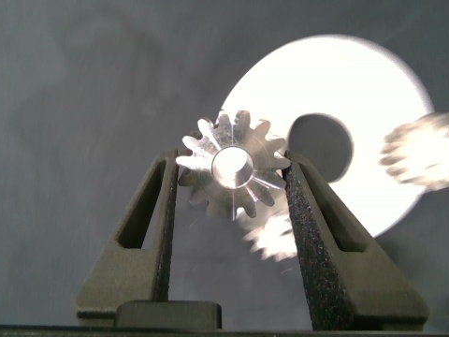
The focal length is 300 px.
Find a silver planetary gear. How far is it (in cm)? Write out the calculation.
Pixel: (235, 162)
Edge pixels: (227, 114), (238, 208)
Apparent size = √((238 − 227)² + (208 − 114)²) = 95 px
Actual size ≈ 3.5 cm
Distance = focal length × actual size / apparent size = 300 × 3.5 / 95 = 11.1 cm
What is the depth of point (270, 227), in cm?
18.6
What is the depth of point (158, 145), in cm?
21.2
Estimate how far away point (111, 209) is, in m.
0.215
